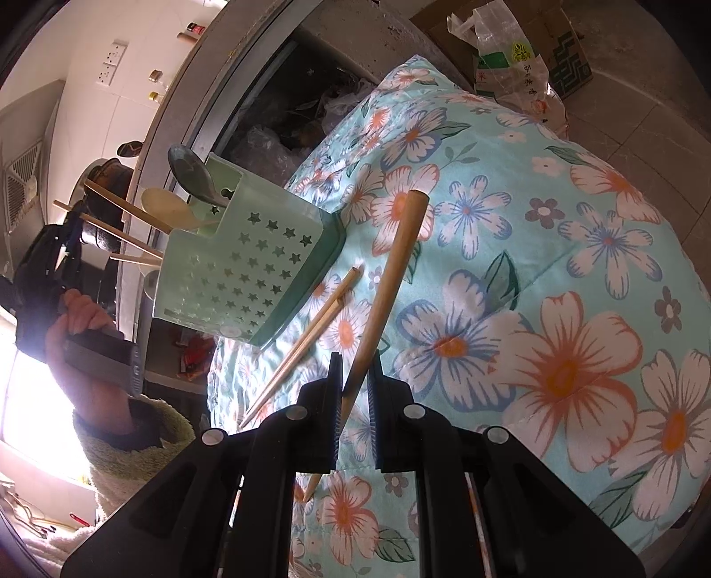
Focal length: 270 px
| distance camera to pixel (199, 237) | 19.1 cm |
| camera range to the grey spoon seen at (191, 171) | 18.7 cm |
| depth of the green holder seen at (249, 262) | 22.3 cm |
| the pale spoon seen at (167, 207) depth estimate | 19.6 cm |
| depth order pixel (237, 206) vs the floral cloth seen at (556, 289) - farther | pixel (237, 206) |
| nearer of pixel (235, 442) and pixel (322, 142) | pixel (235, 442) |
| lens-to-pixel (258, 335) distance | 29.4 cm |
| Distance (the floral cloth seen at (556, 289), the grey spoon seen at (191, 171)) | 26.2 cm |
